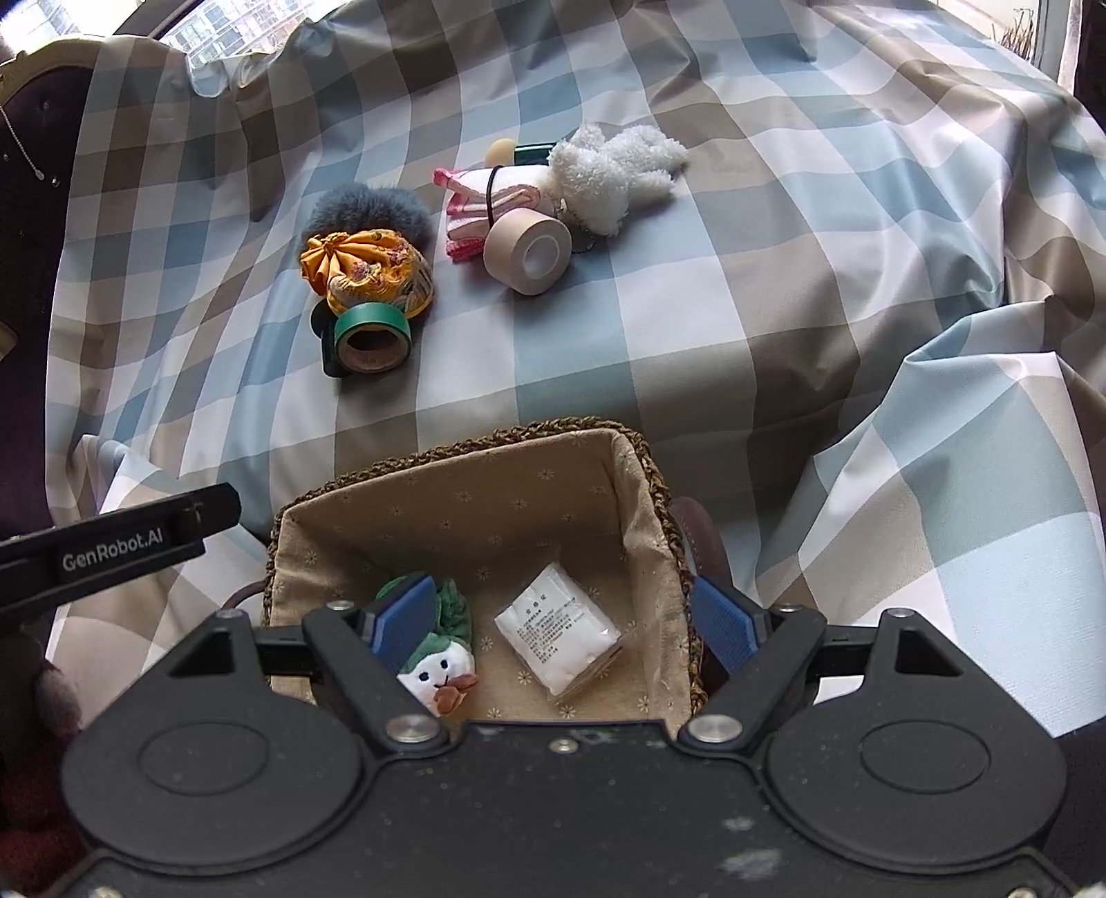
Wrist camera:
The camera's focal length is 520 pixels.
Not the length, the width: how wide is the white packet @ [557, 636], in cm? approx. 6.2 centimetres
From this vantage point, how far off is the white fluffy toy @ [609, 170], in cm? approx. 27.9 centimetres
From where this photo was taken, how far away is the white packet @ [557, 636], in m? approx. 0.271 metres
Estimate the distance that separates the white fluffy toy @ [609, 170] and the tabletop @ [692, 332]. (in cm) approx. 11.7 centimetres
